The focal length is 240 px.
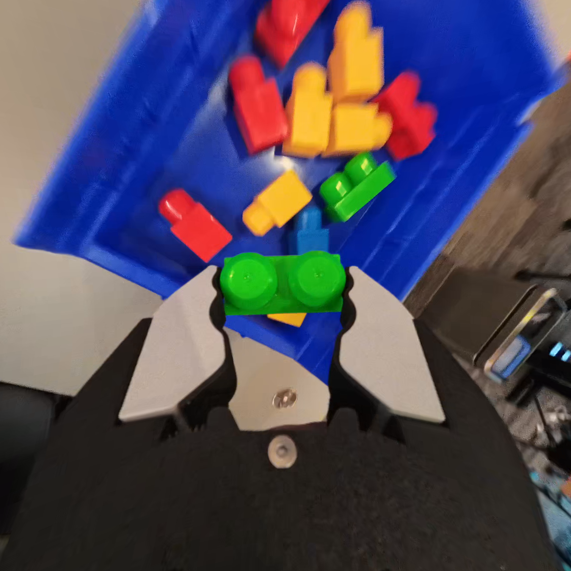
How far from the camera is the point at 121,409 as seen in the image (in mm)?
60

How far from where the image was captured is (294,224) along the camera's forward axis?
22.8 cm

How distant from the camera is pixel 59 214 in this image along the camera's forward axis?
0.408ft

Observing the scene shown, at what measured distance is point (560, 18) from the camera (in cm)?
26.3

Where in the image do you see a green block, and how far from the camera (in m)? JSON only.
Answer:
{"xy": [281, 285], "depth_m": 0.124}

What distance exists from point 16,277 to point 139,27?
21.3 cm

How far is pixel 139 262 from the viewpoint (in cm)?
17.8

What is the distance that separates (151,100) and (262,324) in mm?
176

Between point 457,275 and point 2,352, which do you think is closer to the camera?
point 2,352

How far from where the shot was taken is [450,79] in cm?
20.3

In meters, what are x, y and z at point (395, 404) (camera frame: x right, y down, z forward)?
(0.028, 0.031, 0.062)

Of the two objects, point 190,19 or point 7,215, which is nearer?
point 190,19

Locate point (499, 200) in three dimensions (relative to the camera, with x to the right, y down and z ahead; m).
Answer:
(1.090, -0.432, 1.219)

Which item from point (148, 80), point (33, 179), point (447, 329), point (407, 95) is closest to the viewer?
point (148, 80)

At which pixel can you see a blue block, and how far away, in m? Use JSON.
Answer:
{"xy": [309, 231], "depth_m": 0.219}

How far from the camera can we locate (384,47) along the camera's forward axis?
8.19 inches

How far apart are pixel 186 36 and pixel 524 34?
0.701ft

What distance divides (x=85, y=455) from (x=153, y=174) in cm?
19.8

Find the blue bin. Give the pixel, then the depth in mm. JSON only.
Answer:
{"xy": [123, 139], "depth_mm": 133}

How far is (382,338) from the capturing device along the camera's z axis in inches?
3.20
